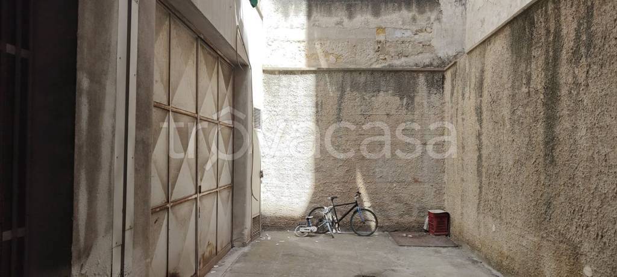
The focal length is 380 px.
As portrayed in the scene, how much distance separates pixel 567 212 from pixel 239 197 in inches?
189

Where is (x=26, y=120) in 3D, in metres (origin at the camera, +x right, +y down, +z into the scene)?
(-1.54, -0.10, 2.07)

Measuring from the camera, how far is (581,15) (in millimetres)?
3656

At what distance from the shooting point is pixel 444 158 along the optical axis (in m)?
7.98

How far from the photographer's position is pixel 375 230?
784 cm

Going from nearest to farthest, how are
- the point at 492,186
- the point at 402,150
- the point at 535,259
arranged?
the point at 535,259
the point at 492,186
the point at 402,150

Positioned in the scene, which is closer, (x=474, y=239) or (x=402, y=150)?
(x=474, y=239)

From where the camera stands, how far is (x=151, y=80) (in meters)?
2.88

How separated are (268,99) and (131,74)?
5712 mm

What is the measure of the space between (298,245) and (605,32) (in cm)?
531

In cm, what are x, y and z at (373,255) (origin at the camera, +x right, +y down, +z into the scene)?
(108, 194, 632)

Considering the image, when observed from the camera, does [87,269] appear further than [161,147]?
No

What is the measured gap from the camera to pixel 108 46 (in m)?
2.34

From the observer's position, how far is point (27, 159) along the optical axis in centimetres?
207

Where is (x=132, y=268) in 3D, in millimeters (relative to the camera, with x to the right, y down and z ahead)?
(-1202, 886, 2594)

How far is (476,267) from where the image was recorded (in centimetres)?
572

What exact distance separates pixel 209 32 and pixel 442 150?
5.43 metres

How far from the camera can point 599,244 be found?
3.38 metres

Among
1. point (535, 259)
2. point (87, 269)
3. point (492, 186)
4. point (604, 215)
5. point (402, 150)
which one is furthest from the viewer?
point (402, 150)

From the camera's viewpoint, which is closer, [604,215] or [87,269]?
[87,269]

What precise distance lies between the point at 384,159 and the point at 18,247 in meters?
6.81

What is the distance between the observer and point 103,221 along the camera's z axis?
2314mm

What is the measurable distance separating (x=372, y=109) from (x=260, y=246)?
11.9ft
